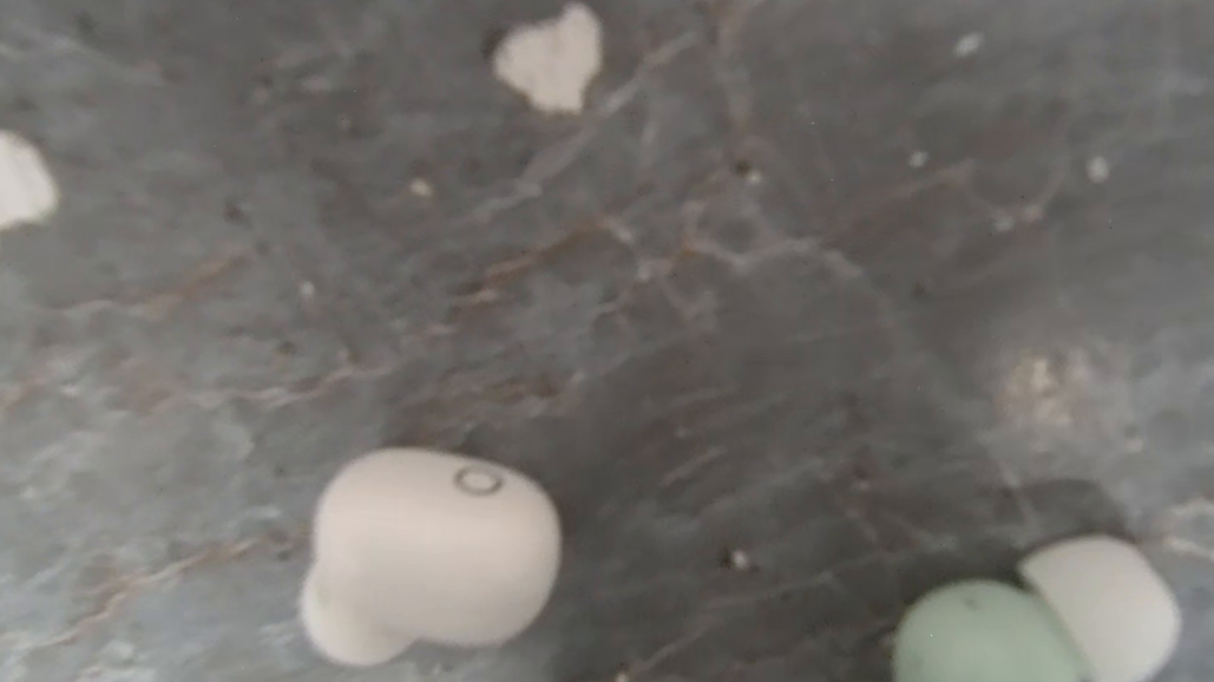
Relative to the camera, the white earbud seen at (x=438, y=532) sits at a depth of 7 cm.
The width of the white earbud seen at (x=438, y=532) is 2 cm.
